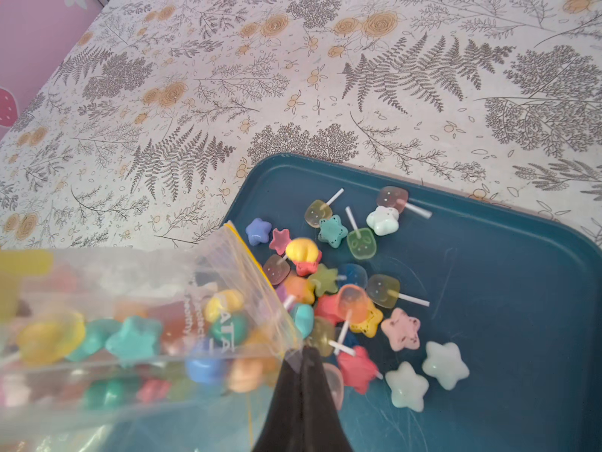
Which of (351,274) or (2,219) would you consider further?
(2,219)

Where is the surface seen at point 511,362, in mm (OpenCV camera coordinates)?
(126, 76, 152)

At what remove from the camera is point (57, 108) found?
1.490 ft

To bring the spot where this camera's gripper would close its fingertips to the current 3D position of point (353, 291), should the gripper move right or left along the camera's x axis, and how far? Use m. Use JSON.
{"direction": "right", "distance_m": 0.036}

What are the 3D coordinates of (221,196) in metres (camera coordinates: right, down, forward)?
(-0.085, -0.030, 0.270)

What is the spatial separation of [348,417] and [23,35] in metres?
0.837

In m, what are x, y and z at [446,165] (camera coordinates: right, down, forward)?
(0.122, -0.047, 0.211)

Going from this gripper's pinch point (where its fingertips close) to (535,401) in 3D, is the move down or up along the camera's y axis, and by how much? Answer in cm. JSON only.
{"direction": "down", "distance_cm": 4.3}

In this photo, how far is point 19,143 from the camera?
0.446 metres

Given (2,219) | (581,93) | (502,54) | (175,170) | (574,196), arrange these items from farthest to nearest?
(2,219)
(175,170)
(502,54)
(581,93)
(574,196)

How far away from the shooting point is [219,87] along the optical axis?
337 millimetres

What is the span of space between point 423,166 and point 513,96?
96 millimetres

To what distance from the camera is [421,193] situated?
201 mm

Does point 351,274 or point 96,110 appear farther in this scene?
point 96,110

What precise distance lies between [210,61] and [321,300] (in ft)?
1.184

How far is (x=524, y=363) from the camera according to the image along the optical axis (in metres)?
0.151

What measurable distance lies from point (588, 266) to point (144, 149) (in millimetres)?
443

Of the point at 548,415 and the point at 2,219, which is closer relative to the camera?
the point at 548,415

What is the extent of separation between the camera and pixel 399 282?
0.605 ft

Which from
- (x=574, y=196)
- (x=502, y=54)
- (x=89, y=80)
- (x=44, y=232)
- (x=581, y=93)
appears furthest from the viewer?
(x=89, y=80)

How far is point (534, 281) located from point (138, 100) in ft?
1.648

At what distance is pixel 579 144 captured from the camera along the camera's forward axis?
0.616 ft

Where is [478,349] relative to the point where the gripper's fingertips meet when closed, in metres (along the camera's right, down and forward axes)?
(0.110, 0.022, 0.063)

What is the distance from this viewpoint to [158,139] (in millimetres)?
335

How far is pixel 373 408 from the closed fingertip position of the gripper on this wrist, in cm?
10.0

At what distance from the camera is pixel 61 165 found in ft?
1.255

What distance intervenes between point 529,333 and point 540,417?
0.134ft
